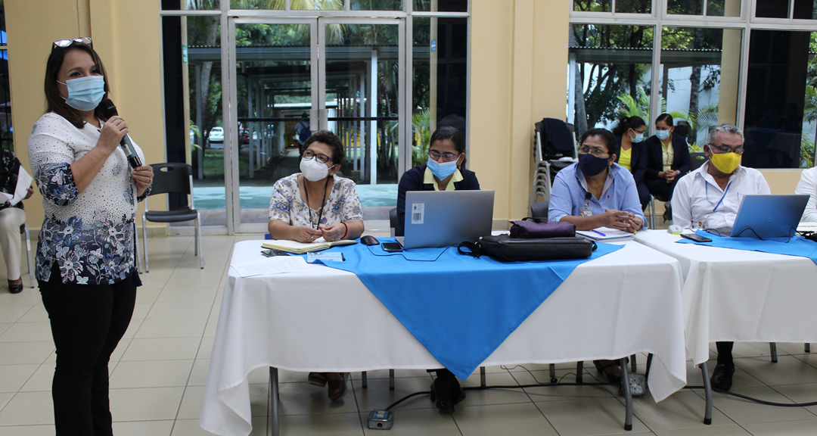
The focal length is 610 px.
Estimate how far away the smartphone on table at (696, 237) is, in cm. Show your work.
Edge pixels: (681, 233), (710, 242)
True span ≈ 14.3 cm
Apparent span = √((710 - 681)² + (242 - 233)²) = 30 px
Distance from the camera = focal length · true span / apparent span = 610 · 14.3 / 30 = 290.8 cm
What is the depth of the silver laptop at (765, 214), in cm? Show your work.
Edge pixels: (730, 235), (809, 195)
True span ≈ 41.9 cm
Apparent span = √((809 - 730)² + (235 - 195)²) = 89 px
Distance from the camera = focal length · true span / apparent span = 610 · 41.9 / 89 = 287.2 cm
